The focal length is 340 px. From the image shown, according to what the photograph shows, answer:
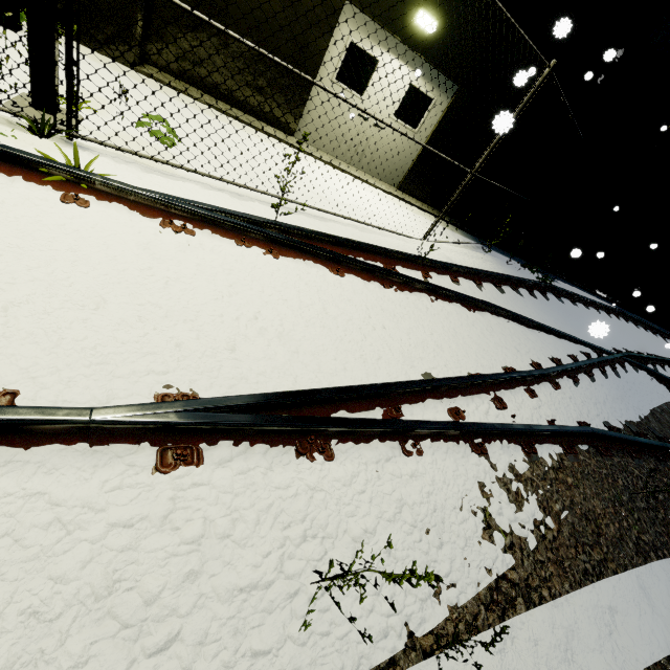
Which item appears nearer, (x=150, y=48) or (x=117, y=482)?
(x=117, y=482)

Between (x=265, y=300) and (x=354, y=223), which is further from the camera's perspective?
(x=354, y=223)

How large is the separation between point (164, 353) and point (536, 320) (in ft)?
20.2

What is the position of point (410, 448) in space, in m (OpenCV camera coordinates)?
(0.54, 0.81, 2.38)

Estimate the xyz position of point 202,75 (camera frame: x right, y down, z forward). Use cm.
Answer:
(-254, -498, 643)

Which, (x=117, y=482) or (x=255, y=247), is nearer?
(x=117, y=482)

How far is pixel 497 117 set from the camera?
2100mm

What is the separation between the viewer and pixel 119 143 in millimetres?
3818

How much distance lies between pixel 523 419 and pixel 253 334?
282 centimetres

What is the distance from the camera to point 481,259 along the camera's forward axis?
7.36m

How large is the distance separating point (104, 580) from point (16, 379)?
3.21 ft

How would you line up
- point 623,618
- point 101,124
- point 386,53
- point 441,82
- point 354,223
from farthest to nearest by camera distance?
point 441,82 > point 386,53 > point 354,223 > point 101,124 > point 623,618

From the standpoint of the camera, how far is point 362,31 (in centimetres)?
652

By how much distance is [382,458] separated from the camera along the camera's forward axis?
2203 millimetres

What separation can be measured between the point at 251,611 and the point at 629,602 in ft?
10.1

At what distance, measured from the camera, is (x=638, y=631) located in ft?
8.15

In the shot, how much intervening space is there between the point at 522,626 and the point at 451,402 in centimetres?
153

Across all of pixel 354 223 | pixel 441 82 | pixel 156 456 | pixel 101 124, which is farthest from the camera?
pixel 441 82

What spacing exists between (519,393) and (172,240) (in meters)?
3.83

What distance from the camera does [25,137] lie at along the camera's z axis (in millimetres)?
2816

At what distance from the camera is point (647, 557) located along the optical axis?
311 cm

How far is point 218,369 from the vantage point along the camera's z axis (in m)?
2.10

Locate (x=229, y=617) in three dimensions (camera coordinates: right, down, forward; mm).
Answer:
(-429, 1150, 1365)
